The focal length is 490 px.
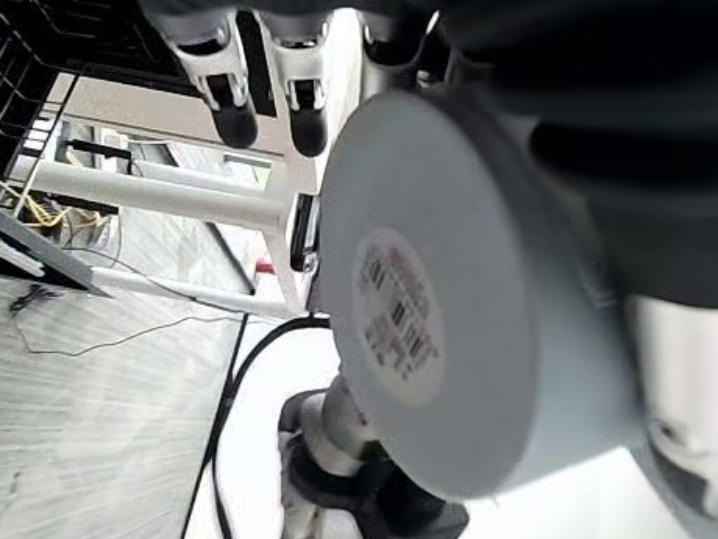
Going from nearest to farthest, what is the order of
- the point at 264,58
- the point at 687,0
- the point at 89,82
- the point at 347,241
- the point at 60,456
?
the point at 687,0 → the point at 347,241 → the point at 264,58 → the point at 89,82 → the point at 60,456

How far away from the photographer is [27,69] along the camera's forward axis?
541 millimetres

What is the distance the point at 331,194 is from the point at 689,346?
0.084 m

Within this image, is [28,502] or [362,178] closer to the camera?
[362,178]

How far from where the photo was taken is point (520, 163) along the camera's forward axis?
77mm

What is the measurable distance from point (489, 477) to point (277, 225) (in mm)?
773

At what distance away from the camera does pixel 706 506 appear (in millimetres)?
85

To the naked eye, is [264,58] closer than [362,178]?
No

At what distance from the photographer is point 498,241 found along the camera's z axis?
0.252 feet

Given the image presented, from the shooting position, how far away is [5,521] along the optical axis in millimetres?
1391

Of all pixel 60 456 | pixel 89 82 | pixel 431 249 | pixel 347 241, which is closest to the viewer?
pixel 431 249

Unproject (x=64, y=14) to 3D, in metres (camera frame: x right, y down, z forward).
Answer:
(-0.308, -0.268, 0.530)

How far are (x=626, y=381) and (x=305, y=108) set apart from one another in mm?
143

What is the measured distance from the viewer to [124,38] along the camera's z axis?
1.789 feet

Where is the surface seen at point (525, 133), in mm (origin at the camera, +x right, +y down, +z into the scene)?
(27, -22, 78)

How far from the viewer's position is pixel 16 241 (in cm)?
35.7

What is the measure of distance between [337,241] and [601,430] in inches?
2.86

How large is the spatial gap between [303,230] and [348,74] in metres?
0.356

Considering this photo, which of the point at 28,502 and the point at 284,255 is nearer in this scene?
the point at 284,255

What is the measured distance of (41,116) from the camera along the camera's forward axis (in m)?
0.558

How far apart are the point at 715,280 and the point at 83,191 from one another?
97.5 cm

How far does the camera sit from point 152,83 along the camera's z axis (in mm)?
591

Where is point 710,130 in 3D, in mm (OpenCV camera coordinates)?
(39, -15, 52)
